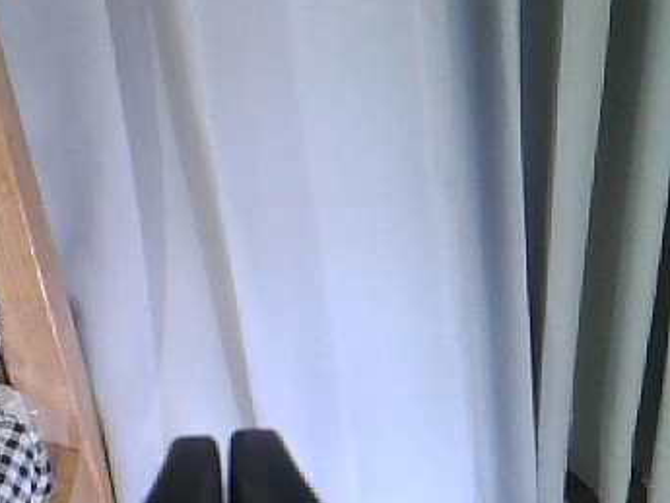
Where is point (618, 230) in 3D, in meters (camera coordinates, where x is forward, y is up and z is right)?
(1.144, 0.024, 0.317)

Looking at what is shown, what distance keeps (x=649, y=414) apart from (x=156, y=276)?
663mm

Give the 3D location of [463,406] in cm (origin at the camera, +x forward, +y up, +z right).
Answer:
(103.6, -16.3, 13.3)

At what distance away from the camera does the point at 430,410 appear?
103.6 cm

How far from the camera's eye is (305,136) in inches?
36.30

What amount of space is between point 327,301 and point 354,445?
172 mm

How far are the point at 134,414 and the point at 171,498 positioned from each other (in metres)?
0.94

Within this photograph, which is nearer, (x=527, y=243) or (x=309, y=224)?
(x=309, y=224)

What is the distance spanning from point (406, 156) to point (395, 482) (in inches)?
14.44

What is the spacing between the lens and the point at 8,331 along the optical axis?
876 mm

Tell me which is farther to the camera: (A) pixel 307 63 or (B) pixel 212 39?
(A) pixel 307 63

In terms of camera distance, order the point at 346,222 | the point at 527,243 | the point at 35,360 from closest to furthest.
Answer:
the point at 35,360, the point at 346,222, the point at 527,243

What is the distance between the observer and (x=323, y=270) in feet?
3.19

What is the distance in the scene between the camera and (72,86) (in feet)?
3.00

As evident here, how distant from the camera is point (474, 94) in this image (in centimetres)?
102.0

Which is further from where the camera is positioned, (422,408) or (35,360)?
(422,408)

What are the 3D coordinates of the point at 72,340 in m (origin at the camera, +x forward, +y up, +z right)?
(0.936, -0.089, -0.260)

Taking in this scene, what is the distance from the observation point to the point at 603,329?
121.8 cm

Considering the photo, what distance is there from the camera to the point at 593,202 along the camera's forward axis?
1164 mm

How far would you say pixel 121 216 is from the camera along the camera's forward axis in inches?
37.85

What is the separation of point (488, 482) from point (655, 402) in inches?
8.89

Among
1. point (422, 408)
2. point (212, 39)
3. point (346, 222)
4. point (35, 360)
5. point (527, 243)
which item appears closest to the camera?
point (212, 39)

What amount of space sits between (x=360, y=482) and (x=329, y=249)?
273 mm
